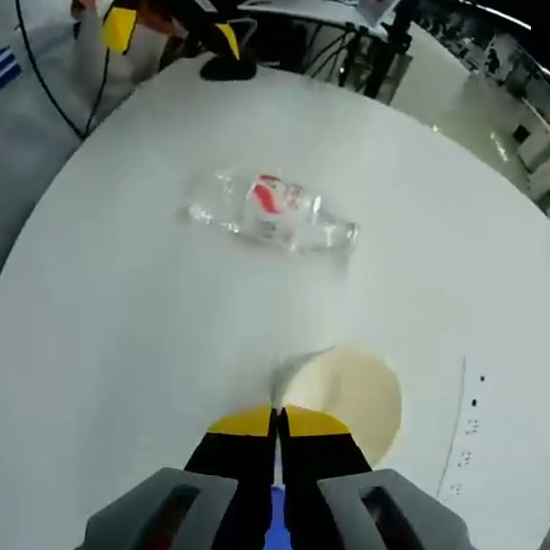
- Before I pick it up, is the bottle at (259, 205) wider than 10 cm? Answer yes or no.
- No.
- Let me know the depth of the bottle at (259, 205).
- Approximately 8.4 in.
